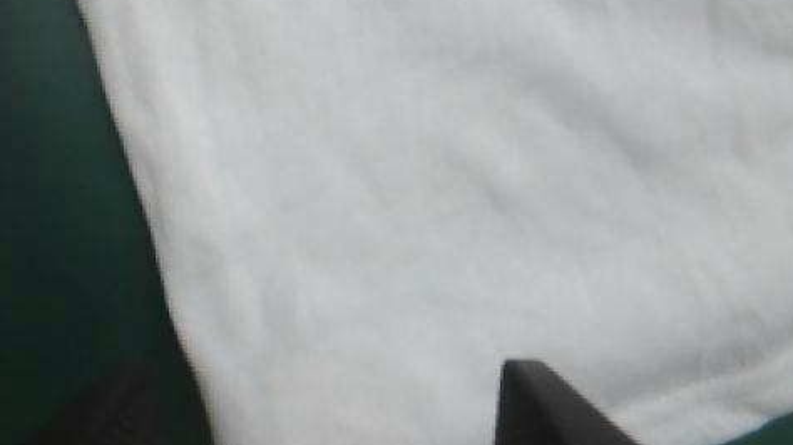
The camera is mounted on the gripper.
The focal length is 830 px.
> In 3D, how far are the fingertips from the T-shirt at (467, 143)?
9.1 cm
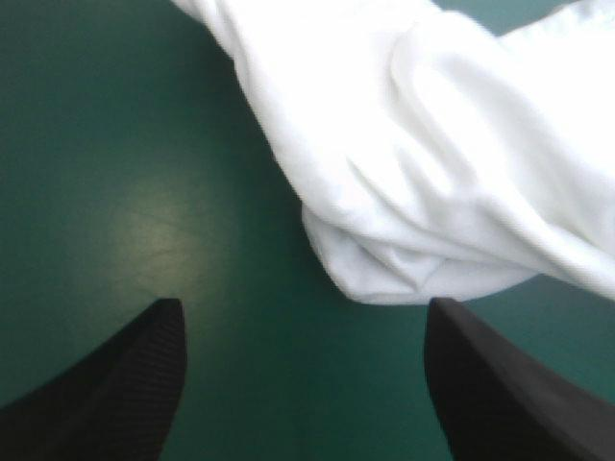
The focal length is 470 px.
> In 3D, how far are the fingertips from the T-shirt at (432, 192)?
5.0 cm
